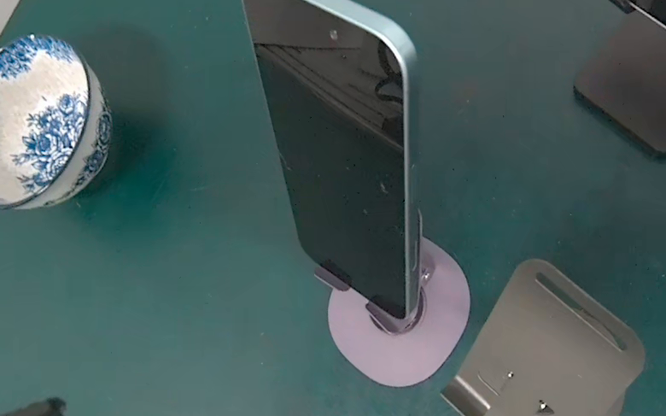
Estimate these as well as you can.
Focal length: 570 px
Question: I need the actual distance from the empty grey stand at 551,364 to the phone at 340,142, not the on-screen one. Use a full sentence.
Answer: The distance of the empty grey stand at 551,364 from the phone at 340,142 is about 11.8 cm.

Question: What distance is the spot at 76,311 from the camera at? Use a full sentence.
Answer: The spot at 76,311 appears at a camera distance of 43.0 cm.

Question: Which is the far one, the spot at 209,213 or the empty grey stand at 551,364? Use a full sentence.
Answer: Comparing the empty grey stand at 551,364 and the spot at 209,213, the more distant object is the spot at 209,213.

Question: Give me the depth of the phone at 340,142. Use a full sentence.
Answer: From the lens, the phone at 340,142 is about 21.5 cm away.

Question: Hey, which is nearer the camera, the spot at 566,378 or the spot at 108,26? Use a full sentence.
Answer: Checking the spot at 566,378 against the spot at 108,26, the one with less depth is the spot at 566,378.

